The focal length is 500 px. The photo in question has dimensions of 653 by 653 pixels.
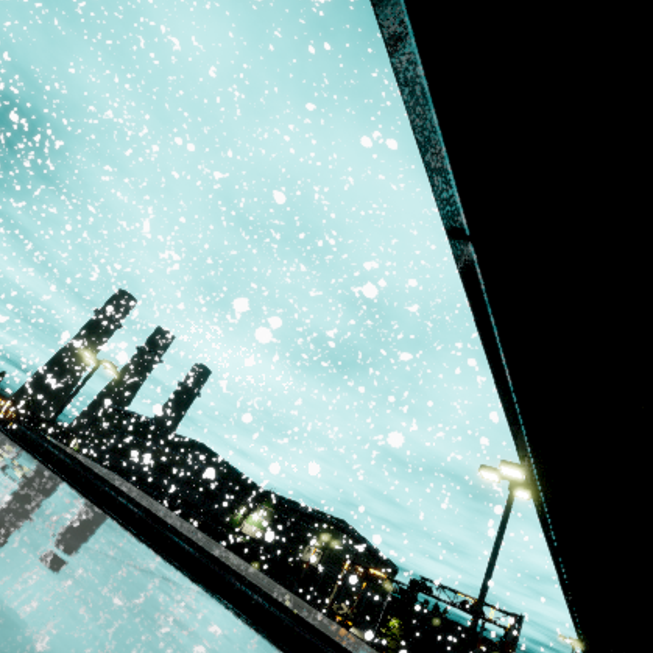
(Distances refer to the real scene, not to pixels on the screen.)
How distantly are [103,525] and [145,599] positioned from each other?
150cm

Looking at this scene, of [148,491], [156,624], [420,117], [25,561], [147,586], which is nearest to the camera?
[420,117]

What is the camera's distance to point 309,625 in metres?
5.32

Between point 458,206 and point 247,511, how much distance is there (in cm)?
8323

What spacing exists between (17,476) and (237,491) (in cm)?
7765

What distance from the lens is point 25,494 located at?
3092mm

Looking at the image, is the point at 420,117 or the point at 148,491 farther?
the point at 148,491

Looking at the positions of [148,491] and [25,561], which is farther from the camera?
[148,491]

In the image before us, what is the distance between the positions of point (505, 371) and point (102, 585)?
6.95 ft

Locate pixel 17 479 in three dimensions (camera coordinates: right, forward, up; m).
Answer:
(-1.96, 3.45, -0.99)

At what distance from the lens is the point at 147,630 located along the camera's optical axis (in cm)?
190

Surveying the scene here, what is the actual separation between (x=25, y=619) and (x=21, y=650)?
205 millimetres

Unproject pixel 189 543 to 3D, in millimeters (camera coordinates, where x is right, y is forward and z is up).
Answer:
(-1733, 6672, -2819)

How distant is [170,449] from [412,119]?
76.0 metres

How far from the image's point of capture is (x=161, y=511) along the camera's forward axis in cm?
868

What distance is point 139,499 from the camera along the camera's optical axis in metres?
8.47

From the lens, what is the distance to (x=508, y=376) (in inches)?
102

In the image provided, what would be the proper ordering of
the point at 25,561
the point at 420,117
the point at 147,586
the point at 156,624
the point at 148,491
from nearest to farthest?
the point at 420,117
the point at 25,561
the point at 156,624
the point at 147,586
the point at 148,491

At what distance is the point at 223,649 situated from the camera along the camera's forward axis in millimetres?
2267

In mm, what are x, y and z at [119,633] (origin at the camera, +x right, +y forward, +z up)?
(-665, 1701, -1006)

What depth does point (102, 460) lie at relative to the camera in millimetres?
76680

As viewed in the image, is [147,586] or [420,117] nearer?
[420,117]

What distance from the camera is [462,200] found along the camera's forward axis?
1.80 m
